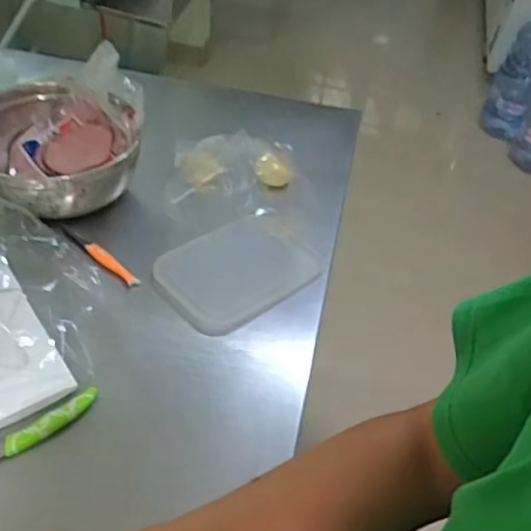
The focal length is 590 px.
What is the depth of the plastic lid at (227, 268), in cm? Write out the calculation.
Edges: (174, 308), (302, 236)
True size ≈ 18.4 cm
Size in the image = √((302 − 174)² + (308 − 236)²) = 147 px
Depth = focal length × true size ÷ size in the image = 590 × 18.4 ÷ 147 = 73.9 cm
